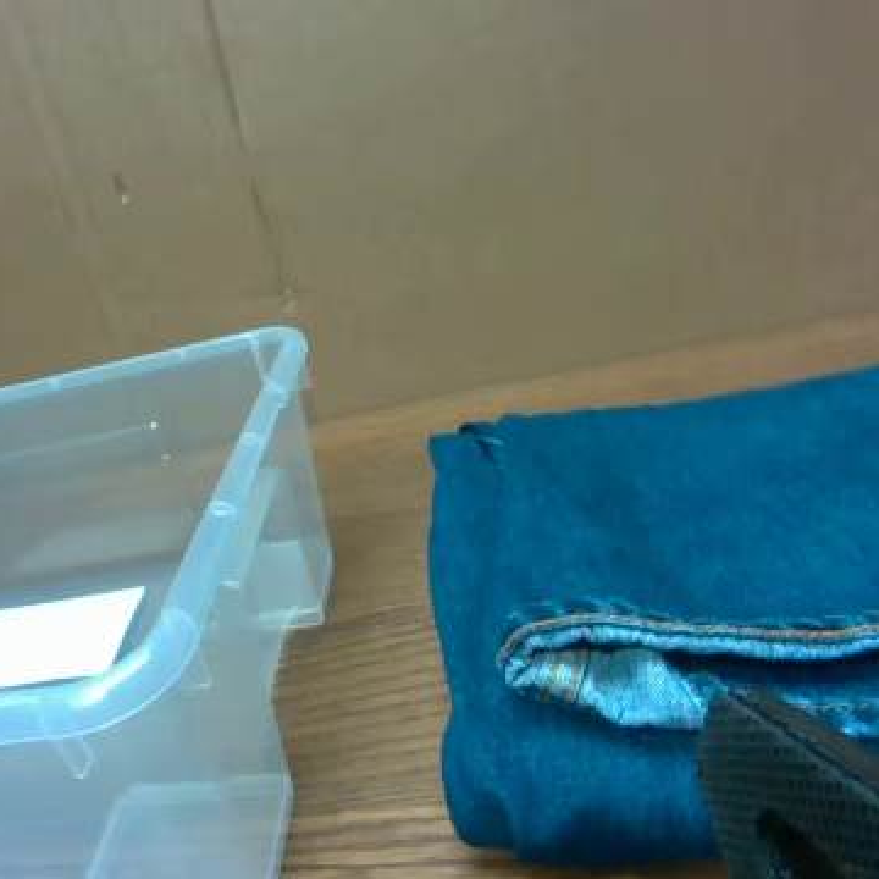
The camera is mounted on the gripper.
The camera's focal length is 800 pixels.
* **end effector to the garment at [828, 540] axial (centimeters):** 18.6
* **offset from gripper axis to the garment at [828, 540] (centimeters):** right by 18.9 / down by 8.9
